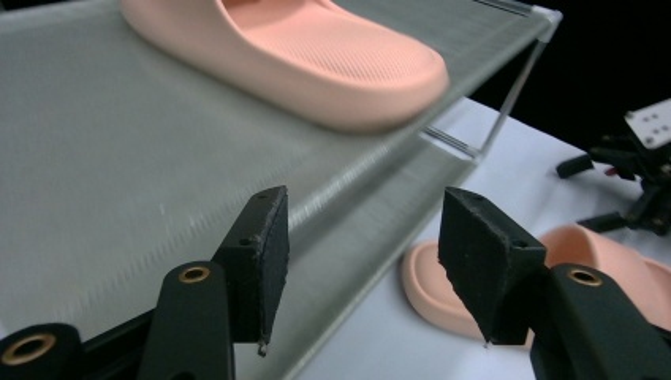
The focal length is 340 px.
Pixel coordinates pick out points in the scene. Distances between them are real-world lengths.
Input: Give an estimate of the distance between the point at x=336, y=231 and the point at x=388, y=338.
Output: 11.9 cm
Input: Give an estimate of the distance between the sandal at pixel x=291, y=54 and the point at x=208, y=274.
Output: 14.9 cm
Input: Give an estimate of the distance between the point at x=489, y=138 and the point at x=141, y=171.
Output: 41.4 cm
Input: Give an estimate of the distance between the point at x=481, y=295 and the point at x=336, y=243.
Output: 28.2 cm
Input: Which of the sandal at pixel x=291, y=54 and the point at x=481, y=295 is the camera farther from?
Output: the sandal at pixel x=291, y=54
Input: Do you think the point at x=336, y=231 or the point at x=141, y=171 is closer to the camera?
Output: the point at x=141, y=171
